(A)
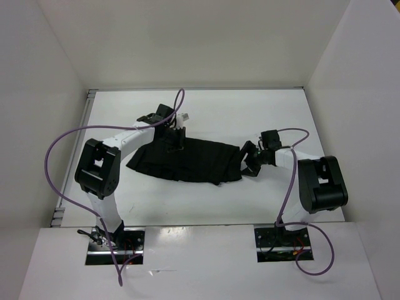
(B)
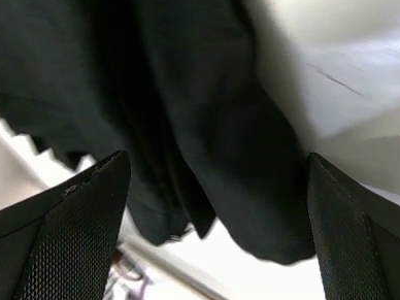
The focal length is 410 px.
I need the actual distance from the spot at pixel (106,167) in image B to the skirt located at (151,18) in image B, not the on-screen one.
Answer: I get 0.048 metres.
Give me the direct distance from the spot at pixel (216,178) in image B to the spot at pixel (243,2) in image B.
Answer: About 0.064 metres.
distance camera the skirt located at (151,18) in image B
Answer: Looks like 0.123 metres.
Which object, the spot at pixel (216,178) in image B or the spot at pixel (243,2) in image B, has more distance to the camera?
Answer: The spot at pixel (216,178) in image B is the farther one.
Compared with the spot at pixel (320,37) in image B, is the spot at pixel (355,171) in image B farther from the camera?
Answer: yes
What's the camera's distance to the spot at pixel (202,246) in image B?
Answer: Its depth is about 0.314 metres.
